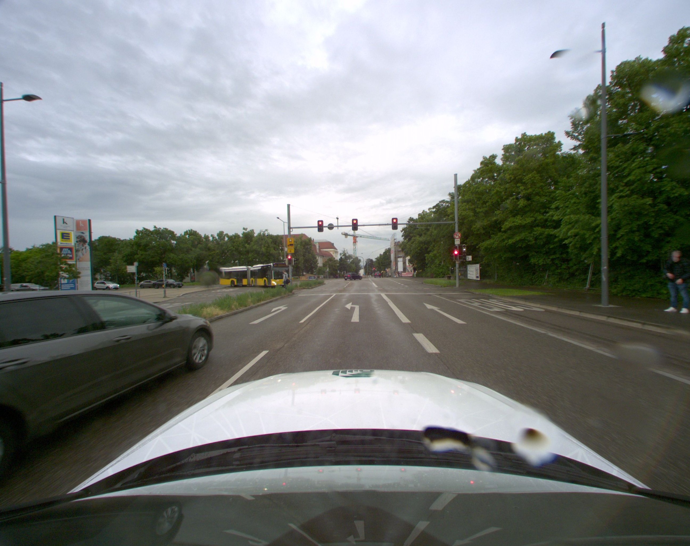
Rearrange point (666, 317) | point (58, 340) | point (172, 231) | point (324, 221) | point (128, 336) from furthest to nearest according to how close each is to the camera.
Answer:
point (172, 231) > point (324, 221) > point (666, 317) > point (128, 336) > point (58, 340)

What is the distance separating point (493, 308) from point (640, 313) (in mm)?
4061

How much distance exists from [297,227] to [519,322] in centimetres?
1942

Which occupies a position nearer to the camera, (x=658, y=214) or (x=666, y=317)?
(x=666, y=317)

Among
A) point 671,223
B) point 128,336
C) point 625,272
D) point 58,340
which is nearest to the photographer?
point 58,340

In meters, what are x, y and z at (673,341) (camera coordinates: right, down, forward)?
(6.94, 1.49, 5.55)

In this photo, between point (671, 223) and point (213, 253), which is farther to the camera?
point (213, 253)

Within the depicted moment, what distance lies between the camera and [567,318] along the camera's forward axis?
819 centimetres

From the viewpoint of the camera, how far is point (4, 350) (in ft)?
6.71

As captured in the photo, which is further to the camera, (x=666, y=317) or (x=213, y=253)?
(x=213, y=253)

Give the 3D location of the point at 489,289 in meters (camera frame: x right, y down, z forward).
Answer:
(9.95, 1.25, 18.42)

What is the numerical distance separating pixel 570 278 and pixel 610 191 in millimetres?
7061

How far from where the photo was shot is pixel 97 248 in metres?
58.5

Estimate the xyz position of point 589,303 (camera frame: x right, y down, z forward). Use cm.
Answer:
(960, 125, 1035)

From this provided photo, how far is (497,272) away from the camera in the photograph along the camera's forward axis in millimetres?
24915

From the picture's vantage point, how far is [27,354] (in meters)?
2.09

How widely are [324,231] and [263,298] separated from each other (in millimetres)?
10354

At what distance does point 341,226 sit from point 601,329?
747 inches

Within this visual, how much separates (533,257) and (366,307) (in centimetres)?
1434

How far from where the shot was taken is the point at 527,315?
8.75 m

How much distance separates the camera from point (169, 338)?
3.62 meters

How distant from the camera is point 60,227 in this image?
3196 cm

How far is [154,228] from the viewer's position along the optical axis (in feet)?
194
